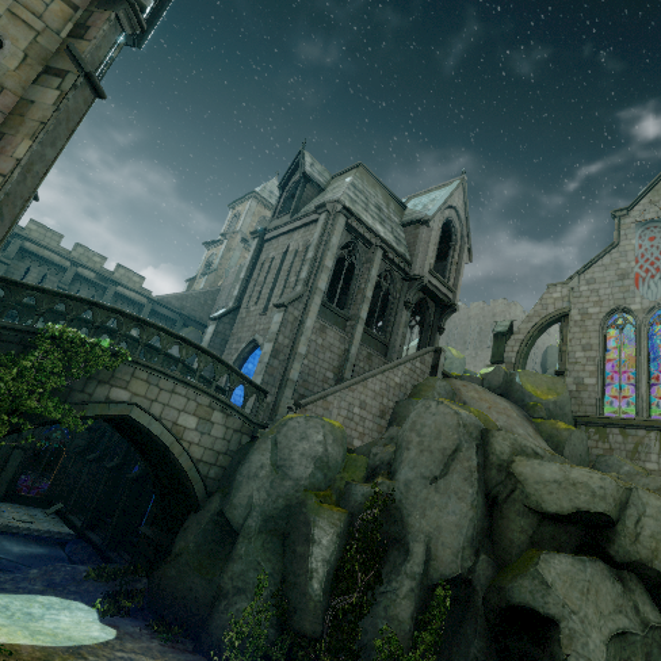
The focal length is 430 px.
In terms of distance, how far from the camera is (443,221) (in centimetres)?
2870

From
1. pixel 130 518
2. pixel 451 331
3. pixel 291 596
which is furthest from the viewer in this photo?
pixel 451 331

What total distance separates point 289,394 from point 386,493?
7.68m

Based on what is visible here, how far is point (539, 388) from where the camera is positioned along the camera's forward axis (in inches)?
963

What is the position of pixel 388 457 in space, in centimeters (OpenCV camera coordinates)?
(195, 420, 1457)

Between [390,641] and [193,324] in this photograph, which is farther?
[193,324]

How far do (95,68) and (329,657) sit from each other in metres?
14.9

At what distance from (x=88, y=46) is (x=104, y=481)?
18973mm

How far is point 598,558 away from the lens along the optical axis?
10.5 meters

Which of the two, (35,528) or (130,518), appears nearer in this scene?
(130,518)

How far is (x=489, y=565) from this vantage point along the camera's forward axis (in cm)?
1135

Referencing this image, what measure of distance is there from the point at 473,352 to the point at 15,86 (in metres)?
57.9

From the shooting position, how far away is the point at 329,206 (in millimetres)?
22818

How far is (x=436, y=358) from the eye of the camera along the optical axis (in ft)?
77.9

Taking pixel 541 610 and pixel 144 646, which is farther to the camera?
pixel 144 646

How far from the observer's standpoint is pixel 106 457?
24.5 metres

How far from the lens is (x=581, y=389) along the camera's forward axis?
25334 mm

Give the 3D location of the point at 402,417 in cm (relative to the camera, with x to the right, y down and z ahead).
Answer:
(348, 411, 2065)

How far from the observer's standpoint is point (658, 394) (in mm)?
37539

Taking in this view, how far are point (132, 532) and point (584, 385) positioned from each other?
24814 millimetres

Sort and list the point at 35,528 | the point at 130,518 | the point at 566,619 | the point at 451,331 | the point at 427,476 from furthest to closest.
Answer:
the point at 451,331
the point at 35,528
the point at 130,518
the point at 427,476
the point at 566,619

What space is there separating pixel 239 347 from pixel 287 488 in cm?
1244

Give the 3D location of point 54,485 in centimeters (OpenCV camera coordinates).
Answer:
(-1589, 891, 2596)
